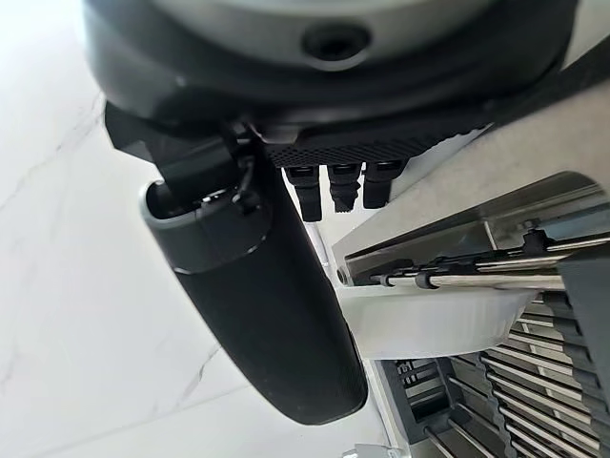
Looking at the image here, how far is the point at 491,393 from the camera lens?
28.4cm

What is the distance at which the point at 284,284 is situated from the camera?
70 millimetres

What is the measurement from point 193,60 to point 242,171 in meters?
0.02

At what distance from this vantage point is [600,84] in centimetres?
6.2

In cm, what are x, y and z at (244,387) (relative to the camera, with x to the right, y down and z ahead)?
(-10.7, 27.0, 52.3)

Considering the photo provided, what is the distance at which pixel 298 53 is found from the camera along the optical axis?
46 mm

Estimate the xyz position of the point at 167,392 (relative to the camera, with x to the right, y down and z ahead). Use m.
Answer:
(-0.238, 0.268, 0.503)

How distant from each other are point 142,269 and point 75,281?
0.11m

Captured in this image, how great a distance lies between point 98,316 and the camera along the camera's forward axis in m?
0.50

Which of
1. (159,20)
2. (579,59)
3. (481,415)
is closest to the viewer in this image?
(159,20)

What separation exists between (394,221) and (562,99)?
10.7 centimetres

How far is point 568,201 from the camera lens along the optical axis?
12.4 centimetres

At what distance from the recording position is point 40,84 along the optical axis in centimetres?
54.2

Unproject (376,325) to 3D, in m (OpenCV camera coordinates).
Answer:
(0.032, 0.038, 0.126)

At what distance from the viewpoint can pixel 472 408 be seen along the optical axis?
1.113 ft

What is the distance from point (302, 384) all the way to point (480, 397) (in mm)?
326

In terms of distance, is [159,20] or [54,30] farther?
[54,30]

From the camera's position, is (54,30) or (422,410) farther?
(54,30)

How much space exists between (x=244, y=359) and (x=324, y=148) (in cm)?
6.0

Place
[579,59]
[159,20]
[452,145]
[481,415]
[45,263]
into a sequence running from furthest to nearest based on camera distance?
[45,263], [481,415], [452,145], [579,59], [159,20]

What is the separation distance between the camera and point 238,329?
0.07m

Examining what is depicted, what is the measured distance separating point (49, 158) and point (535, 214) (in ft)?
2.33

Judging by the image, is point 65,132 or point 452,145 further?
point 65,132
